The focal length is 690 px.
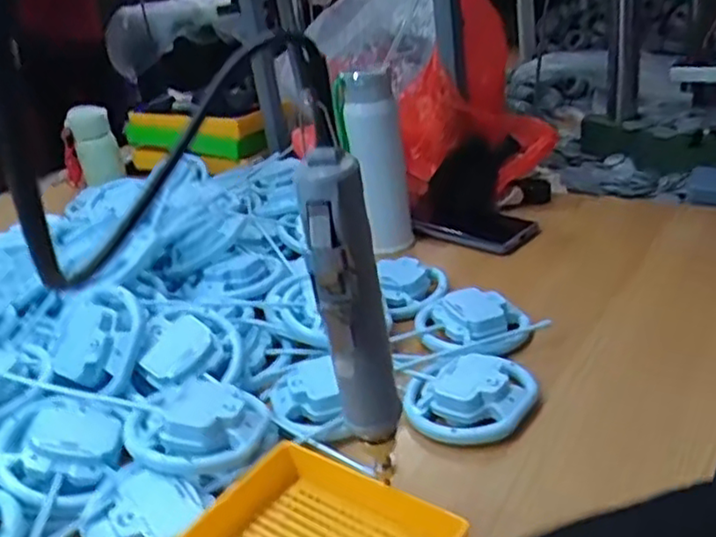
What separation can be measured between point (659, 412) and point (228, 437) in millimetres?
417

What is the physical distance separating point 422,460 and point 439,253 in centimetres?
40.7

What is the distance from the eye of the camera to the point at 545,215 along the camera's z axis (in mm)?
922

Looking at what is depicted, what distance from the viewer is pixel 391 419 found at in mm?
392

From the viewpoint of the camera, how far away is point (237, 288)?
2.347ft

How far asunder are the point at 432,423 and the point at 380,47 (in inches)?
31.84

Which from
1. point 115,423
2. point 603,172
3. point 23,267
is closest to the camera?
point 115,423

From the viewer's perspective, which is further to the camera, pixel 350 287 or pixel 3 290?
pixel 3 290

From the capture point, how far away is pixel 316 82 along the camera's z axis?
30.5 centimetres

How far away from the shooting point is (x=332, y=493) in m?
0.473

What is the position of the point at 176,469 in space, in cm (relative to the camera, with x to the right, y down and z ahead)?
(-12.4, 13.7, 47.3)

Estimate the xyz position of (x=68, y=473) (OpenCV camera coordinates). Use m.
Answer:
(-0.207, 0.146, 0.496)

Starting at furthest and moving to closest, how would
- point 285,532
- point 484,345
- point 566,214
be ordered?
point 566,214, point 484,345, point 285,532

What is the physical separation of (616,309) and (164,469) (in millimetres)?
450

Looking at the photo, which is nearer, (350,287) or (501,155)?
(350,287)

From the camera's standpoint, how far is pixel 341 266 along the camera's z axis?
0.319 metres

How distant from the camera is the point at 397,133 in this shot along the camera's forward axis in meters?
0.848

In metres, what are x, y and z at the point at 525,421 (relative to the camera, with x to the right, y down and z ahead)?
(0.128, 0.117, 0.532)

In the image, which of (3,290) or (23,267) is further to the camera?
(23,267)

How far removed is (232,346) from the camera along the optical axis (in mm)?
616

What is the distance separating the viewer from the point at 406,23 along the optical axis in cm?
107.3

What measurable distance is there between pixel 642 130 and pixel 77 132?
1.004m

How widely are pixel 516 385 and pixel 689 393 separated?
0.761 ft
